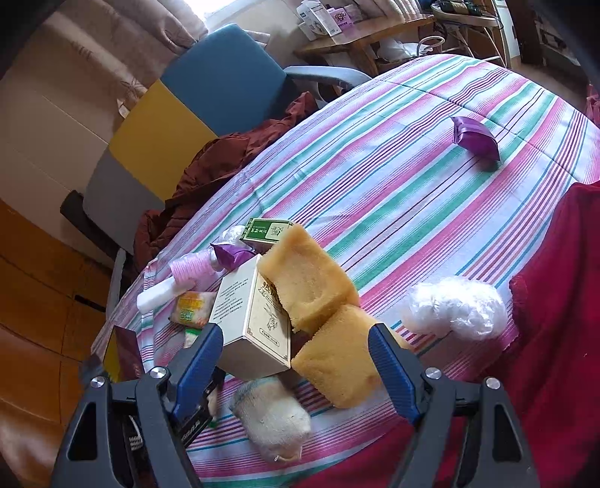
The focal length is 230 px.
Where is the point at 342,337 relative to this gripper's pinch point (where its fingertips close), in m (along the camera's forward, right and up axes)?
(0.020, 0.031, -0.014)

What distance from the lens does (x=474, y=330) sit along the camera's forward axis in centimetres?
10.1

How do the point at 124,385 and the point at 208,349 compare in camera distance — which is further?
the point at 208,349

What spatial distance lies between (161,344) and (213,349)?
0.311 metres

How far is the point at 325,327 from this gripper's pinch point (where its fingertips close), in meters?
0.040

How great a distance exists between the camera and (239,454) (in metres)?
0.175

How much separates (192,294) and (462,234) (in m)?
0.329

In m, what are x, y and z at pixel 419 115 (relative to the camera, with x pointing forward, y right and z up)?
(0.240, 0.175, 0.206)

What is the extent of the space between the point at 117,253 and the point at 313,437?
1364 mm

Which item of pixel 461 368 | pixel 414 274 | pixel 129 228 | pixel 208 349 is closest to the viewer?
pixel 208 349

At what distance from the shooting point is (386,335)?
97mm

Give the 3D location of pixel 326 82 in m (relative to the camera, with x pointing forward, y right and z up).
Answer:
(0.500, 0.091, 0.508)

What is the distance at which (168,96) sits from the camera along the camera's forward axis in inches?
24.75

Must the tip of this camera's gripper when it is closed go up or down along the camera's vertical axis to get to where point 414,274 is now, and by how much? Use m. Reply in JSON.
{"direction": "up", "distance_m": 0.027}

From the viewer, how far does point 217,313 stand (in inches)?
7.28

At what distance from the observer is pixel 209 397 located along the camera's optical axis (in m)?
0.221

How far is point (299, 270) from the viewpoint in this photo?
186 millimetres

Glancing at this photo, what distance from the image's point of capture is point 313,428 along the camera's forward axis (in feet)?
0.519

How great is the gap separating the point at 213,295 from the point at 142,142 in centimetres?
86.6

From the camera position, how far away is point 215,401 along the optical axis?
8.74 inches

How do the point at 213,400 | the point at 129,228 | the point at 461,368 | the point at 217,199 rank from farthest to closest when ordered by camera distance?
1. the point at 129,228
2. the point at 217,199
3. the point at 213,400
4. the point at 461,368

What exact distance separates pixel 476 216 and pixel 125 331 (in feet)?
2.013

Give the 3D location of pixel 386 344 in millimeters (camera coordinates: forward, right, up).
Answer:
(91, 40, -36)

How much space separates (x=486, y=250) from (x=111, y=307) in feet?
3.716

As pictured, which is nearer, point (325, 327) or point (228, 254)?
point (325, 327)

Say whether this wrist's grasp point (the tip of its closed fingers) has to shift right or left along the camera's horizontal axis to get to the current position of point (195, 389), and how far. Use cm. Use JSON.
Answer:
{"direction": "left", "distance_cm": 4.0}
